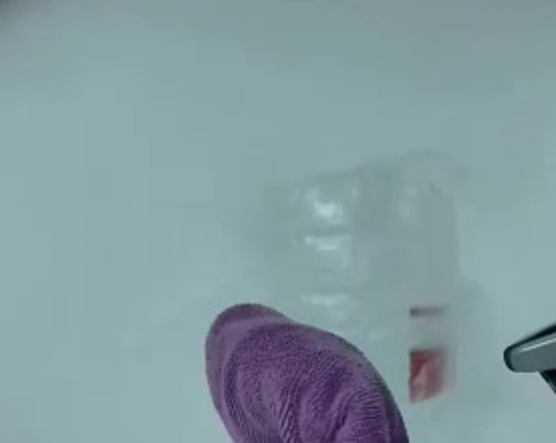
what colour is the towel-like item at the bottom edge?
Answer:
It's purple.
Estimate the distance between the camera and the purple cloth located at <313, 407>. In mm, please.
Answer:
87 millimetres
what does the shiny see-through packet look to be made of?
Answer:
It looks like thin clear plastic.
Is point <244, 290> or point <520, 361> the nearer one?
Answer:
point <520, 361>
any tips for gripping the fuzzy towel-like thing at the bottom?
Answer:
It looks soft, so pinch a good fold of it and close firmly before lifting.
